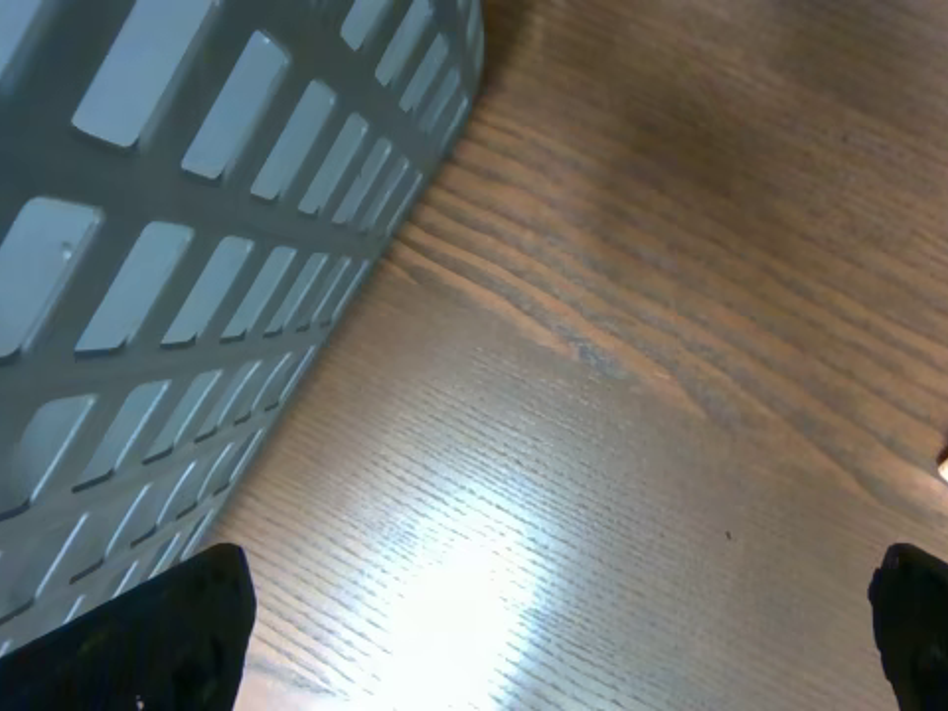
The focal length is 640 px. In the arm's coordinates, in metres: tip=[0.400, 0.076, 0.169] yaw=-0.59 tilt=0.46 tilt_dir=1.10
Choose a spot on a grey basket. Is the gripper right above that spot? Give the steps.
Grey basket: at (184, 149)
Where the gripper would land: (578, 434)
Error right in the picture ≈ -0.060 m
Error up in the picture ≈ 0.067 m
Picture right, in the arm's axes = (cos(yaw), sin(yaw)) = (cos(-0.59), sin(-0.59)) = (0.831, -0.556)
Picture up, in the arm's axes = (-sin(yaw), cos(yaw)) = (0.556, 0.831)
Move = error right × picture right + error up × picture up = -0.060 × (0.831, -0.556) + 0.067 × (0.556, 0.831) = (-0.013, 0.089) m
Target = tip + move = (0.400, 0.076) + (-0.013, 0.089) = (0.387, 0.165) m
Length of the move = √((-0.013)² + 0.089²) = 0.090 m
Lined up (within 0.02 m)? 0.090 ≥ 0.02, so no
